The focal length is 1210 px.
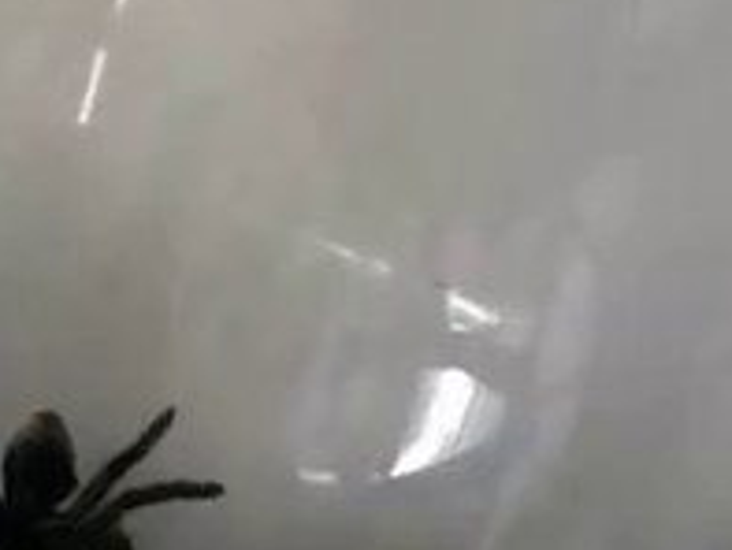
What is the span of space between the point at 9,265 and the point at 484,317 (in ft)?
0.140

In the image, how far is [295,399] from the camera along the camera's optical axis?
0.358 feet

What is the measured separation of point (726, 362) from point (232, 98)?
0.049 meters

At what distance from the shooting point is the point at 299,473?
0.355ft

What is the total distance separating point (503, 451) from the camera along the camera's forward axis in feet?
0.368

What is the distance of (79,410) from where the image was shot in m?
0.105

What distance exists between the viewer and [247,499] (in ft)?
0.352

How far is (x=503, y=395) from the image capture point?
0.113 meters

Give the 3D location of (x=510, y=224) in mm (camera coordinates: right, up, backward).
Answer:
(12, 4, -114)

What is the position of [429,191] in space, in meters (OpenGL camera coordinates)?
(0.005, 0.007, -0.113)

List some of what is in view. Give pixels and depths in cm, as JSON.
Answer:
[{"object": "black spider", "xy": [20, 496], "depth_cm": 10.1}]

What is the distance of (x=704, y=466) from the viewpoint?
115mm

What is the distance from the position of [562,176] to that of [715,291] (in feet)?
0.055

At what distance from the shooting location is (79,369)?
4.15 inches

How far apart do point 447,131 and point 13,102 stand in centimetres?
3.9
